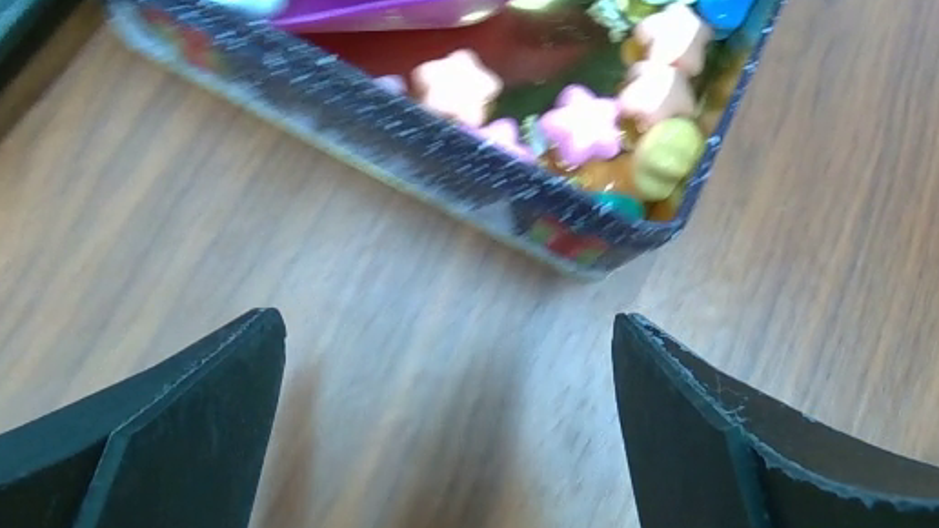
Is the tin at pixel <368, 133> to the gripper's left or to its right?
Left.
How far past the fingertips, in the pointing direction, is the tin at pixel <368, 133>?
About 5 centimeters.
